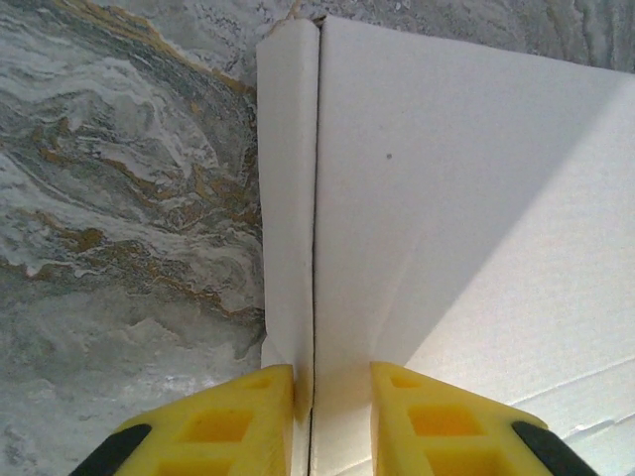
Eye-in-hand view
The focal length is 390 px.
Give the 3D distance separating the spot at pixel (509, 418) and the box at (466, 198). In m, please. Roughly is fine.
approx. 0.05 metres

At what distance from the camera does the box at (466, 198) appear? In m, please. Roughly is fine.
approx. 0.09 metres

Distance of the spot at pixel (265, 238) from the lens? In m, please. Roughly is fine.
approx. 0.10 metres

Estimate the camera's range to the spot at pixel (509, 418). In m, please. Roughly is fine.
approx. 0.06 metres

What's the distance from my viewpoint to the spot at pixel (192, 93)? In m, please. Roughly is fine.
approx. 0.09 metres

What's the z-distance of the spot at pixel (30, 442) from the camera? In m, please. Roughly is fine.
approx. 0.09 metres

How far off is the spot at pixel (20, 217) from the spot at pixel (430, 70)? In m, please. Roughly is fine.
approx. 0.09 metres

